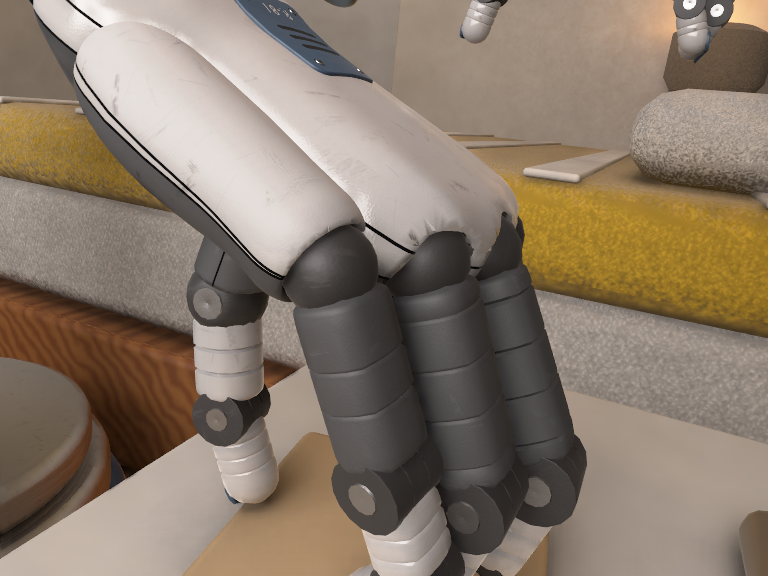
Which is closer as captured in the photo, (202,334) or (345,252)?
(345,252)

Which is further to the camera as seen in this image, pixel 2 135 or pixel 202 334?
pixel 2 135

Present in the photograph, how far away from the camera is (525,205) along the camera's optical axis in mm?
798

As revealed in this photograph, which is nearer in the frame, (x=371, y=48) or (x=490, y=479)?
(x=490, y=479)

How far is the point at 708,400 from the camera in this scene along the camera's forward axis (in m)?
0.767

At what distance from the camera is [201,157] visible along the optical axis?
12.6cm

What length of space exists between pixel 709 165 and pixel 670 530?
67.7 cm

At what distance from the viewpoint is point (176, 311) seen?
3.730 feet

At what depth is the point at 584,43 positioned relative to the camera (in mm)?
3121

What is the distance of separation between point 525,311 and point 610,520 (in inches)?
7.39

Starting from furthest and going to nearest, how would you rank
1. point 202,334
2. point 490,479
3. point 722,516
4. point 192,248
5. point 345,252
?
1. point 192,248
2. point 722,516
3. point 202,334
4. point 490,479
5. point 345,252

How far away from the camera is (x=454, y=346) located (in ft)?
0.452

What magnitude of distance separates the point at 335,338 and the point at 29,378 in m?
1.039

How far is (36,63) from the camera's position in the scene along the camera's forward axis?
410.6cm

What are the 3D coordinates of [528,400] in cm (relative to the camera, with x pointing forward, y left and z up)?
(16.1, -4.0, -3.1)

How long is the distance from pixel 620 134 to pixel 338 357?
11.136 ft

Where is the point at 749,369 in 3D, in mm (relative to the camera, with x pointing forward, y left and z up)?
(738, -463, -103)

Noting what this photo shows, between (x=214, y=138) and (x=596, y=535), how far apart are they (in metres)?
0.257

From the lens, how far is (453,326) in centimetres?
13.7

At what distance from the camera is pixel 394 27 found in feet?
13.686

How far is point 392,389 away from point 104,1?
11.8cm

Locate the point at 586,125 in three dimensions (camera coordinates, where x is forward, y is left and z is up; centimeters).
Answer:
(320.8, -111.5, 89.5)

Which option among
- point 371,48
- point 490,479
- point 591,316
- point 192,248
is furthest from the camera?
point 371,48
